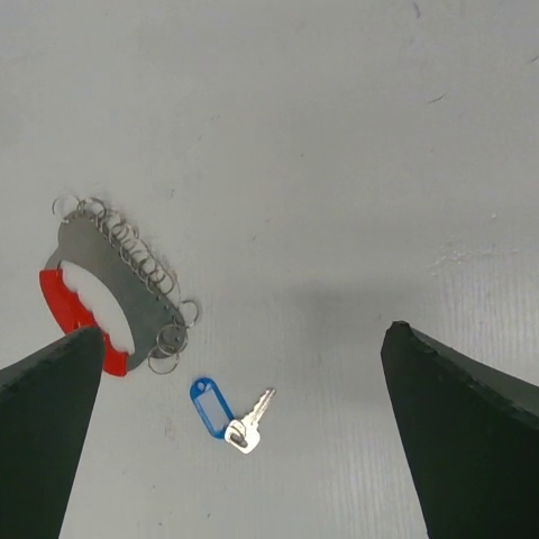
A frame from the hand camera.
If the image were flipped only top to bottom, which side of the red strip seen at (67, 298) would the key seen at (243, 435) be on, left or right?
Right
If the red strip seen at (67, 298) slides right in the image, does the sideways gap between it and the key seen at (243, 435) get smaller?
Yes
